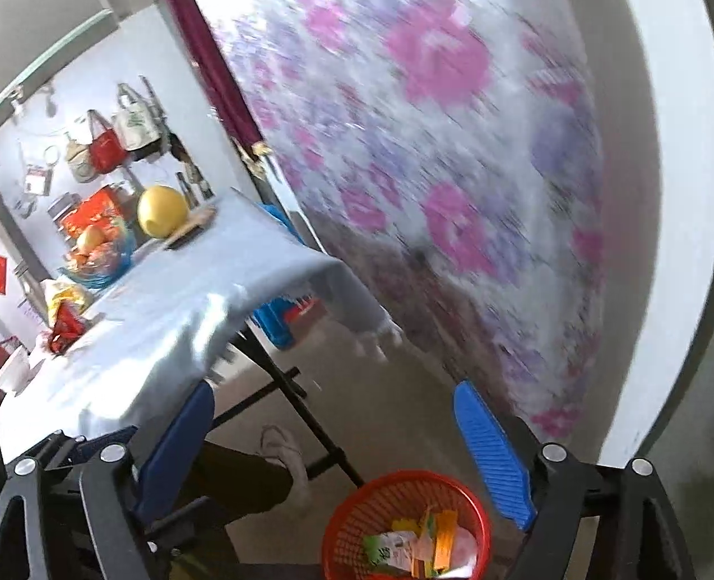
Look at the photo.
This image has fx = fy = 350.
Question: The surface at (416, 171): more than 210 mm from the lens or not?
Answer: yes

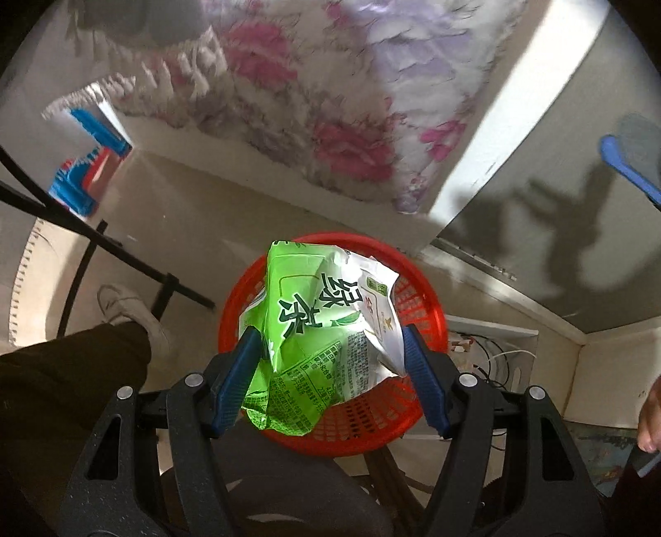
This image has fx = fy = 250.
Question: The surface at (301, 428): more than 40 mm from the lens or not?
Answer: yes

